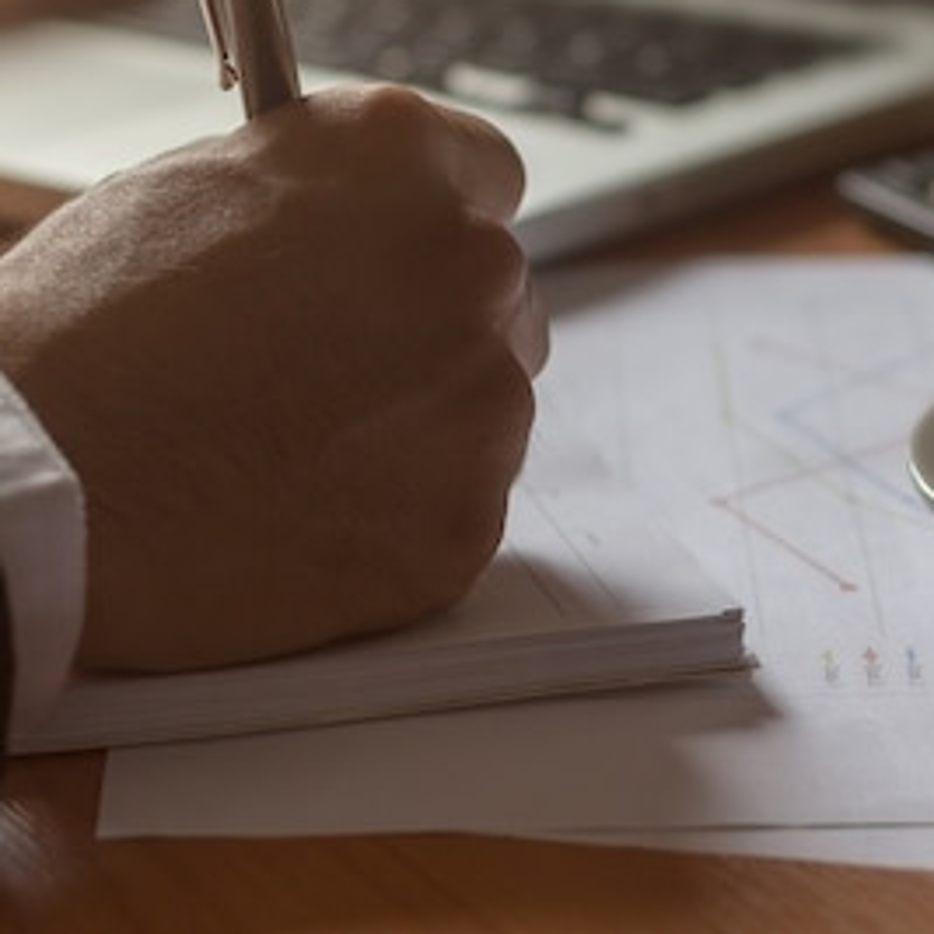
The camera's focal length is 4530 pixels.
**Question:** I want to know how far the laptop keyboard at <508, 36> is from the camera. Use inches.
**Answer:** 44.4 inches

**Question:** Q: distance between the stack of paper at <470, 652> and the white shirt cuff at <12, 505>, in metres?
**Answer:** 0.089 metres

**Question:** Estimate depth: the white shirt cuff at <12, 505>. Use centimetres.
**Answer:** 77.8 centimetres

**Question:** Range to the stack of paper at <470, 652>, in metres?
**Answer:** 0.804 metres

